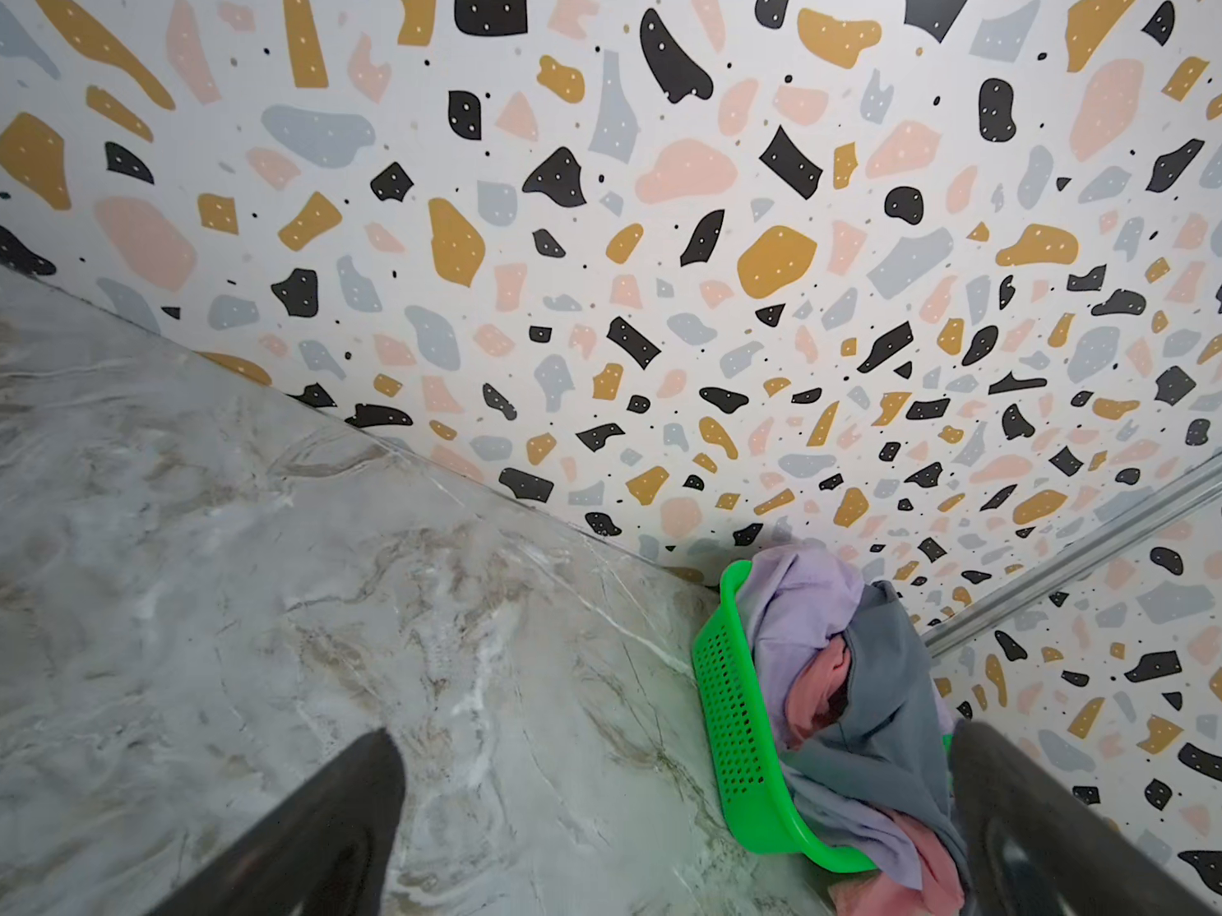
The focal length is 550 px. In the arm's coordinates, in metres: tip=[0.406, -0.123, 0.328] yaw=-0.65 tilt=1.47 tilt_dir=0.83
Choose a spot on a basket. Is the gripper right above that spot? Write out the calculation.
Basket: pixel (767, 825)
Spot straight below the gripper: below the picture
Error right in the picture ~ 0.314 m
Error up in the picture ~ 0.157 m
Picture right, in the arm's axes = (cos(yaw), sin(yaw)) = (cos(-0.65), sin(-0.65)) = (0.796, -0.605)
Picture up, in the arm's axes = (-sin(yaw), cos(yaw)) = (0.605, 0.796)
Move = error right * picture right + error up * picture up = 0.314 * (0.796, -0.605) + 0.157 * (0.605, 0.796) = (0.345, -0.065) m
Target = tip + move = (0.406, -0.123) + (0.345, -0.065) = (0.751, -0.188) m
Distance to move = sqrt(0.345**2 + (-0.065)**2) = 0.351 m
Lined up (within 0.02 m)? 0.351 >= 0.02, so no
